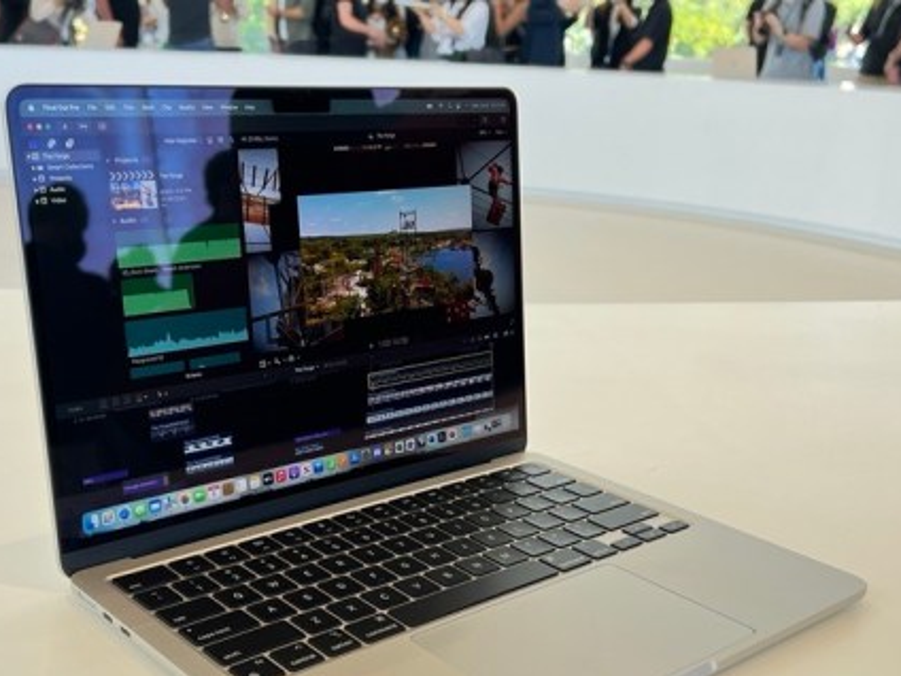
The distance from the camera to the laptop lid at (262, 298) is 747 mm.
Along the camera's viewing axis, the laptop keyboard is 709 mm out.
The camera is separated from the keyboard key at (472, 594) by 693 mm.
